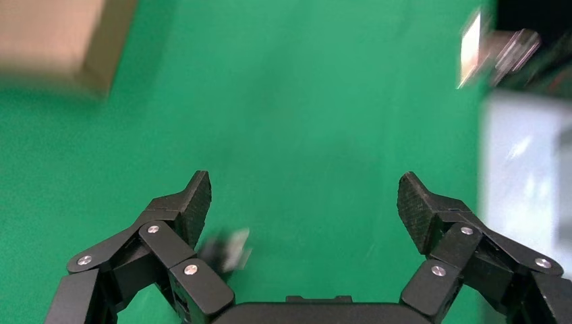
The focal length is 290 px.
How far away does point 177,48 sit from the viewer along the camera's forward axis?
11.67 inches

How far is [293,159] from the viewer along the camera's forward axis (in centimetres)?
28.2

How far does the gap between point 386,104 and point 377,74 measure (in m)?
0.033

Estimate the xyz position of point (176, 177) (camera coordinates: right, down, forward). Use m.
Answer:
(-0.103, 0.012, 0.275)

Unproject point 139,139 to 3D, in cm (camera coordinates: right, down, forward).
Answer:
(-14.0, -2.5, 27.9)

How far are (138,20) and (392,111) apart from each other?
0.901ft

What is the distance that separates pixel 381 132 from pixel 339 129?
4.2 centimetres

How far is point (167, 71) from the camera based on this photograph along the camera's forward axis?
0.292 meters

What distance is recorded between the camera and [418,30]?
30.8cm

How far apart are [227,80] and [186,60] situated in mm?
47

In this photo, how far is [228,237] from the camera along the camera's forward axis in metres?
0.270

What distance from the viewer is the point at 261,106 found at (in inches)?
11.35

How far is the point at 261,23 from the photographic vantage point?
302 mm

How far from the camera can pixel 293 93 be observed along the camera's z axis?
292 mm
